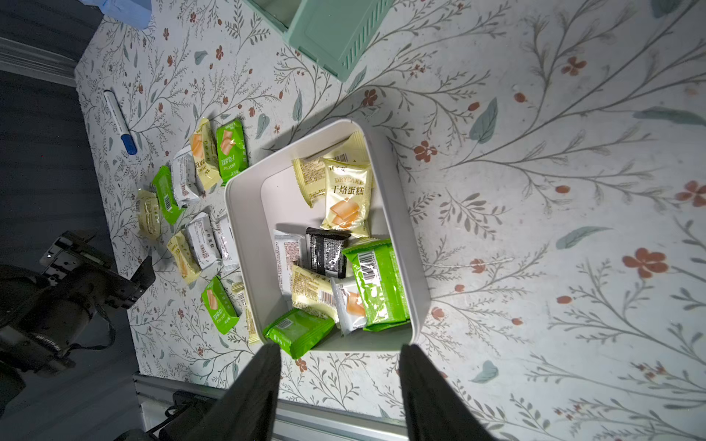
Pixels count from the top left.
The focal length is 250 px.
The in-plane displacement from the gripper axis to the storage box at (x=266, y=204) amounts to 10.4 centimetres left and 4.8 centimetres down.
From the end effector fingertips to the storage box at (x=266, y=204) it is 26.6 centimetres.
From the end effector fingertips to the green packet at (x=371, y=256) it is 11.8 centimetres.
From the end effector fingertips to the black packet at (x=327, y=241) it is 17.1 centimetres.
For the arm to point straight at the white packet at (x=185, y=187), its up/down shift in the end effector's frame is 4.9 centimetres down.
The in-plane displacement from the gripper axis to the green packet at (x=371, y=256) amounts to 2.3 centimetres right and 3.4 centimetres down.
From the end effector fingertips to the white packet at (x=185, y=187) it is 39.6 centimetres.
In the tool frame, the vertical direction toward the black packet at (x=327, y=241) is down.
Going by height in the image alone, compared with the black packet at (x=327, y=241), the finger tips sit lower.
